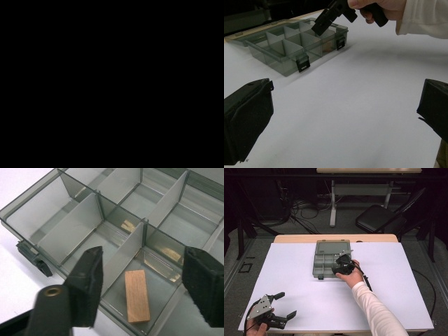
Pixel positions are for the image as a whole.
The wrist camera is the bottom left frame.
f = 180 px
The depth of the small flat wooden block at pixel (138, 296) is 0.12 m.
